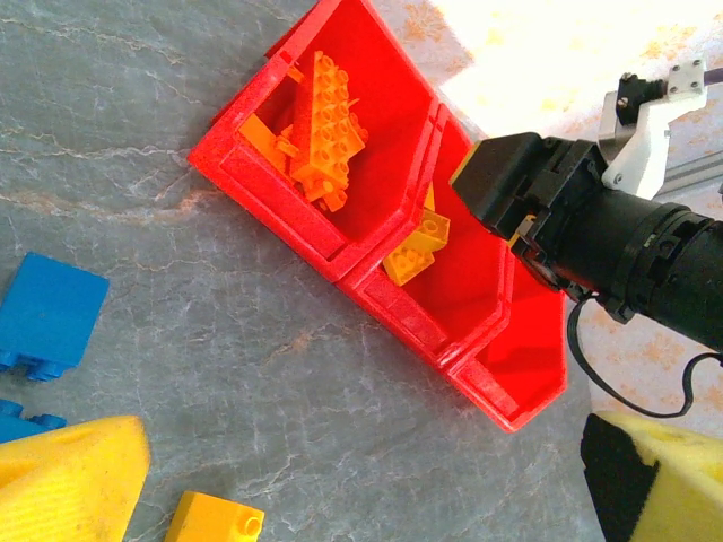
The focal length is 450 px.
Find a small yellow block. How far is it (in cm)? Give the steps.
Pixel: (205, 518)
Edges: (174, 516), (263, 516)
Apparent span = 263 − 174 = 89 px
True span ≈ 4.2 cm
Distance from the camera = focal length × true span ÷ apparent span = 450 × 4.2 ÷ 89 = 21.2 cm
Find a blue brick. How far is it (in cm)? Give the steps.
Pixel: (53, 299)
Edges: (27, 371), (66, 265)
Apparent span = √((66 − 27)² + (371 − 265)²) = 113 px
True span ≈ 4.7 cm
Distance from the camera = focal length × true span ÷ apparent span = 450 × 4.7 ÷ 113 = 18.7 cm
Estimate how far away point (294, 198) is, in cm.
26.7
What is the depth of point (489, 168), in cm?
26.9
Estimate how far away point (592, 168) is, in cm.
23.6
